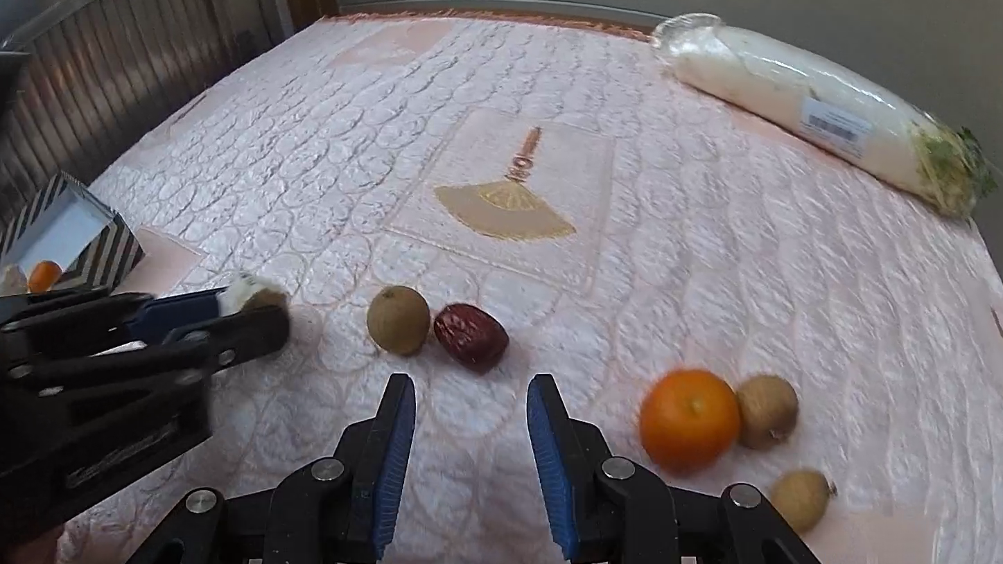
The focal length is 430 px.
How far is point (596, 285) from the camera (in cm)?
17.6
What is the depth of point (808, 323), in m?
0.148
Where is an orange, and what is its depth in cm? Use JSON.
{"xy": [689, 424], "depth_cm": 10.8}
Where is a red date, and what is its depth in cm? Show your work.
Pixel: (469, 333)
Edge pixels: (440, 311), (499, 360)
Apparent span = sqrt((499 - 440)^2 + (360 - 311)^2) = 77 px
Physical span: about 2.8 cm
Distance from the camera = focal length * physical span / apparent span = 430 * 2.8 / 77 = 15.6 cm
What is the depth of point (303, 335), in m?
0.173
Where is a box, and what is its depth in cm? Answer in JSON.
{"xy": [100, 233], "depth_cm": 18.5}
